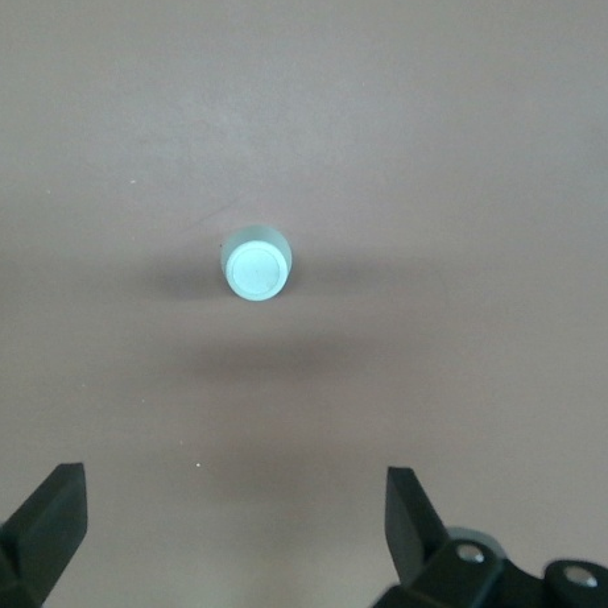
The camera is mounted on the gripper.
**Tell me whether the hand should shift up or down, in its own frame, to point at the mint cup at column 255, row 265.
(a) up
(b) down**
a

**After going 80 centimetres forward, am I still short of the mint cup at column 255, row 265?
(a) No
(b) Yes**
a

